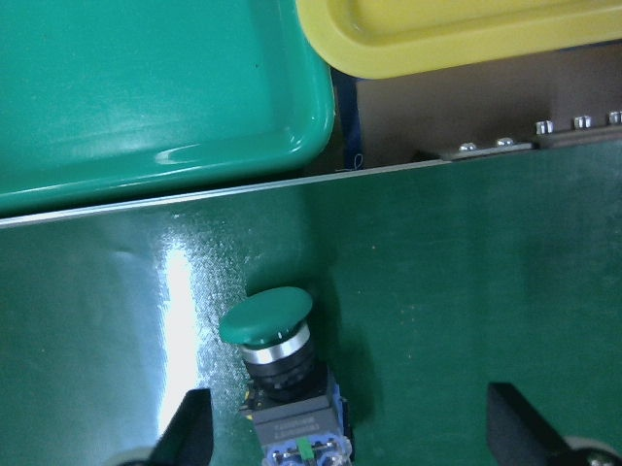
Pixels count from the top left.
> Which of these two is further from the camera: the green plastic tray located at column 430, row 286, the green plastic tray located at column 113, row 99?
The green plastic tray located at column 113, row 99
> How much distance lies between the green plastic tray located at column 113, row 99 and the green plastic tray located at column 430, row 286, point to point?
~194 mm
